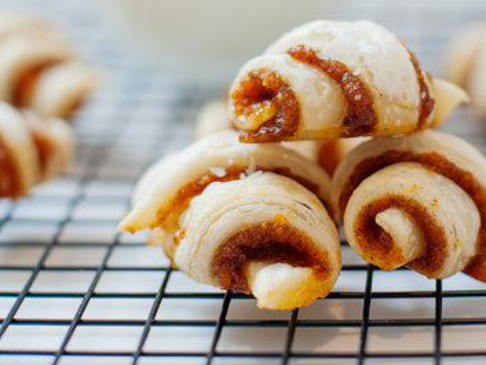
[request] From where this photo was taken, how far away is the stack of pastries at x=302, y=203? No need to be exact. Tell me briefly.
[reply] Approximately 16 inches.
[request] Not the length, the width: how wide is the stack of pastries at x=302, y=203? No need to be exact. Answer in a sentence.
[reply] It measures about 4 inches.
